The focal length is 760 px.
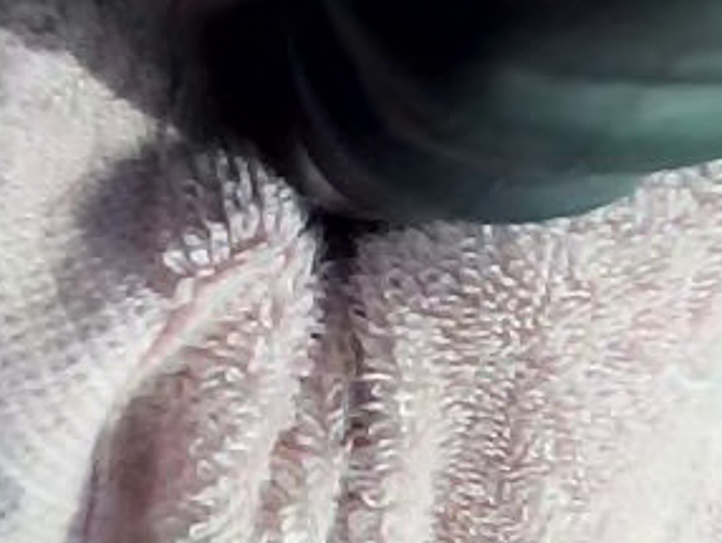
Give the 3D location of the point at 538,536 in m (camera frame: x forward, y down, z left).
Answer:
(0.092, 0.030, -0.020)

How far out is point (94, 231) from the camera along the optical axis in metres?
0.066

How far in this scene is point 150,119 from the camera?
67 millimetres

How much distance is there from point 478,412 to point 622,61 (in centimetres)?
4.3

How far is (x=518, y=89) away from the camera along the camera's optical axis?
55 millimetres

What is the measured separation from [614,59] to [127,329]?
44mm

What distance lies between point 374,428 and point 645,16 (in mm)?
46

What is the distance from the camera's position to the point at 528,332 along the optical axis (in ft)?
0.271

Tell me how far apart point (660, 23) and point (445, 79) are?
0.015 metres

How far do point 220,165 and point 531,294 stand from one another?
3.6cm

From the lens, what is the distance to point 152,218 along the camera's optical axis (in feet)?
0.212

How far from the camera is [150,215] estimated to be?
0.065 m

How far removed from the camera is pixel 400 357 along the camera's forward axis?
0.078 meters

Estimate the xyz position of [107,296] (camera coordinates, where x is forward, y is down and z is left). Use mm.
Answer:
(66, 2, 22)

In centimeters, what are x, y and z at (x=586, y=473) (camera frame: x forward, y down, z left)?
(9.2, 2.3, -2.6)

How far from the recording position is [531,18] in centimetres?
5.2

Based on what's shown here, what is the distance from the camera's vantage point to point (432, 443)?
82mm
